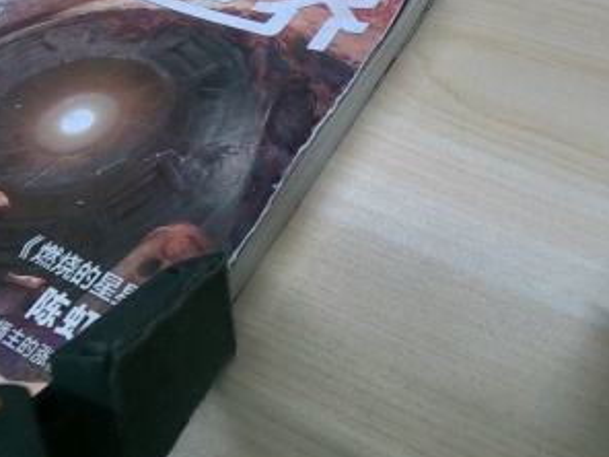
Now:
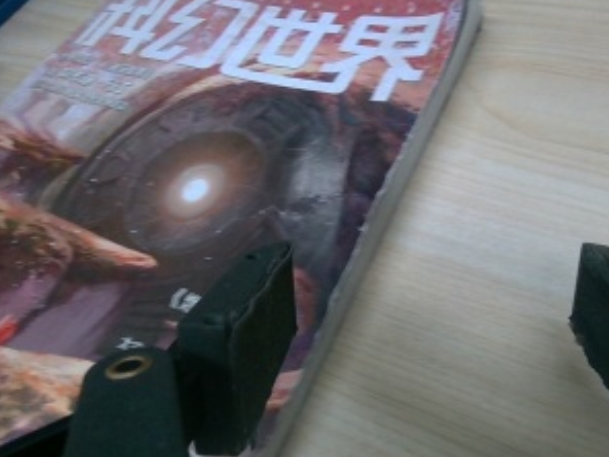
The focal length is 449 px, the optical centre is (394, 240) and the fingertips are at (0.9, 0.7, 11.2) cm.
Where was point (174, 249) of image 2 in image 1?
[37, 188]
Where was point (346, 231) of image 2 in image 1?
[256, 187]
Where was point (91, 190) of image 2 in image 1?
out of view
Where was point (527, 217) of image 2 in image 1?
[465, 196]
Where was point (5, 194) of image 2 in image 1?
out of view
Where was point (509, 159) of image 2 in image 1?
[452, 133]
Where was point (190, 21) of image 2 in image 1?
out of view
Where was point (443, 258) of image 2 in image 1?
[367, 231]
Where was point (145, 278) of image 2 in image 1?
out of view
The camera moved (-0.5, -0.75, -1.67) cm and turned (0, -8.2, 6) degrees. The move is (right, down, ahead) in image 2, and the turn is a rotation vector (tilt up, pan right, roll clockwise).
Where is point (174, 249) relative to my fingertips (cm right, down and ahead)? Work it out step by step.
In image 1: (37, 188)
Lens distortion: small
Corrected for the turn = (37, 188) rotated by (0, 8.2, -6) degrees = (129, 224)
Disparity in x = 129 - 174 = -45 px
Pixels from centre = 129 - 394 = -265 px
Depth = (focal length * move right - pixels from centre * move ahead) / disparity = (449 * (-0.5) - (-265) * (-1.67)) / (-45) = (-224.5 - 442.55) / (-45) = -667.05 / (-45) = 14.8 cm
Right of the camera = (x - centre x) * depth / focal length = (174 - 394) * 14.8 / 449 = -7.3 cm
Down from the camera = (y - centre y) * depth / focal length = (249 - 240) * 14.8 / 449 = 0.3 cm
From the fingertips = (right, down, depth) - fingertips = (-7.3, 0.3, 14.8) - (0.9, 0.7, 11.2) = (-8.2, -0.4, 3.6) cm
If I closed now, would that point be between the fingertips? no
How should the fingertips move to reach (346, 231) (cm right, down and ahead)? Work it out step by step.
In image 1: (256, 187)
Lens distortion: small
Corrected for the turn = (256, 187) rotated by (0, 8.2, -6) degrees = (319, 200)
Disparity in y = 200 - 231 = -31 px
Pixels from centre = 200 - 240 = -40 px
Depth = (focal length * move down - pixels from centre * move ahead) / disparity = (449 * (-0.75) - (-40) * (-1.67)) / (-31) = (-336.75 - 66.8) / (-31) = -403.55 / (-31) = 13.0 cm
Right of the camera = (x - centre x) * depth / focal length = (346 - 394) * 13.0 / 449 = -1.4 cm
Down from the camera = (y - centre y) * depth / focal length = (231 - 240) * 13.0 / 449 = -0.3 cm
From the fingertips = (right, down, depth) - fingertips = (-1.4, -0.3, 13.0) - (0.9, 0.7, 11.2) = (-2.3, -1.0, 1.8) cm
If I closed now, would that point be between the fingertips? no
